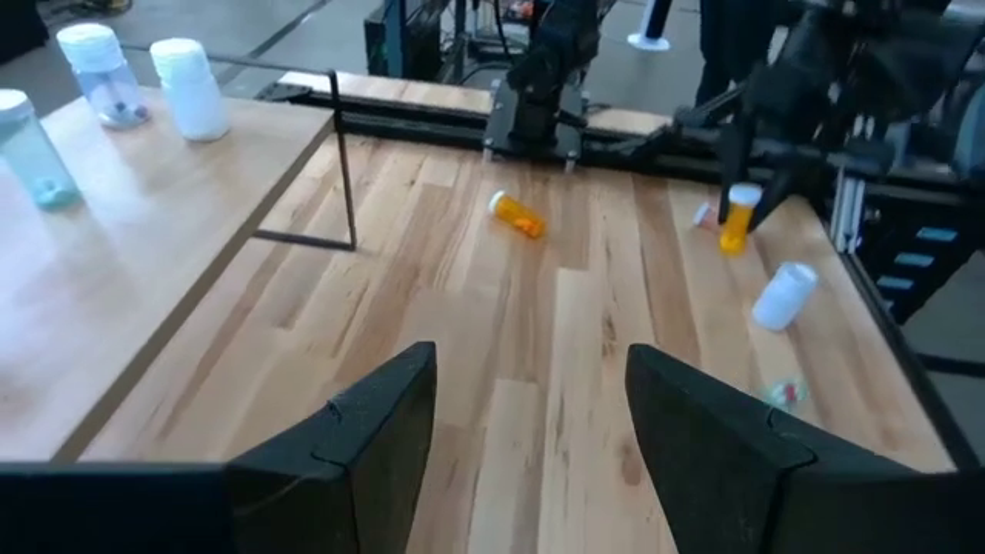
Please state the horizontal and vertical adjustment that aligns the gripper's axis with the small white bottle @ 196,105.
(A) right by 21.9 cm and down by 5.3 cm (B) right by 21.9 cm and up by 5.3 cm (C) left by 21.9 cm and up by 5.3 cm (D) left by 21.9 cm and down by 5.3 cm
C
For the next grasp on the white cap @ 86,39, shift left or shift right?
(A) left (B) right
A
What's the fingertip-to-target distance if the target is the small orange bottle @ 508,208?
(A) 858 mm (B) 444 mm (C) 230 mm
B
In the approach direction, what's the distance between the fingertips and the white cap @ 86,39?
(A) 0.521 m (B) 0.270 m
B
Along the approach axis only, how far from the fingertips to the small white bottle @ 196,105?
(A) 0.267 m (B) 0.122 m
A
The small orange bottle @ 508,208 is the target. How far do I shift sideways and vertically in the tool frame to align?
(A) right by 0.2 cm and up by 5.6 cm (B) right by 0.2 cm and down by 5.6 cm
B
